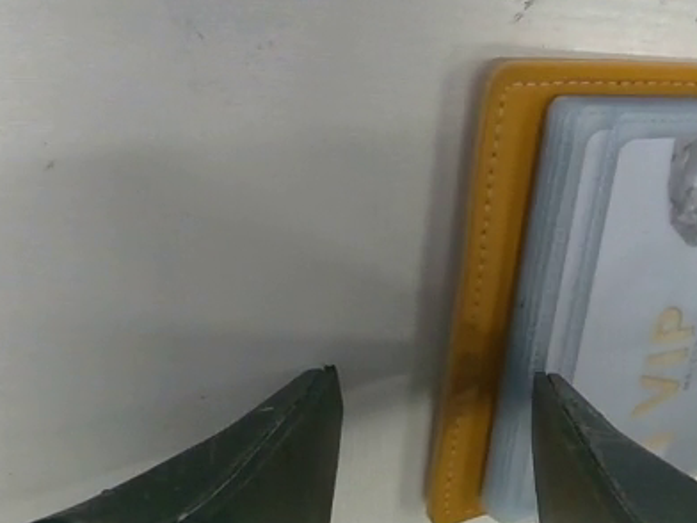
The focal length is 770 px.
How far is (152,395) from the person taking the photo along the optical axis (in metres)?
0.145

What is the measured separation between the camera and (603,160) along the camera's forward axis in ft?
0.437

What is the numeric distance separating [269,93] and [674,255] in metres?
0.083

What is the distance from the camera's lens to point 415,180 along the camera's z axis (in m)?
0.139

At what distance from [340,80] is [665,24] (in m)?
0.062

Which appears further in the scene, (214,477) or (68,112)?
(68,112)

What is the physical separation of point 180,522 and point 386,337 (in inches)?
3.15

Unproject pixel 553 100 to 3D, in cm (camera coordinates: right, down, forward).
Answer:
(3.6, -2.8, 13.4)

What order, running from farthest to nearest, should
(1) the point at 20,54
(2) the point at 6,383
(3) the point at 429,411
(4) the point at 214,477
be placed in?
(3) the point at 429,411
(2) the point at 6,383
(1) the point at 20,54
(4) the point at 214,477

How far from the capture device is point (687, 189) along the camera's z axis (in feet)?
0.458

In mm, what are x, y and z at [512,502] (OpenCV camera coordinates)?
(36, 53, 164)

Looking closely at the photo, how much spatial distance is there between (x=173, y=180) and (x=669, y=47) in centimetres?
9.3

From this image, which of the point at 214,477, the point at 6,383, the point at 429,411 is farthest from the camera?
the point at 429,411

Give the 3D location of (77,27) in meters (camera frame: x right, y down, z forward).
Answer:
(-0.037, -0.033, 0.116)

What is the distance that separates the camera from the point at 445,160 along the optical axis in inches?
5.47

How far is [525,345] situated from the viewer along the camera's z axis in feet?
0.487

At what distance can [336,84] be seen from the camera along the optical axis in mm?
128

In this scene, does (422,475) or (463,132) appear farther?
(422,475)

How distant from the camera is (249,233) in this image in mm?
136

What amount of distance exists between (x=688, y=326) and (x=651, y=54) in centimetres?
5.7

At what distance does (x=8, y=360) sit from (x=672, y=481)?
0.348 ft

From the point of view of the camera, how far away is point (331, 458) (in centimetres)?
13.9

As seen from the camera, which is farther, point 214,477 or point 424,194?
point 424,194
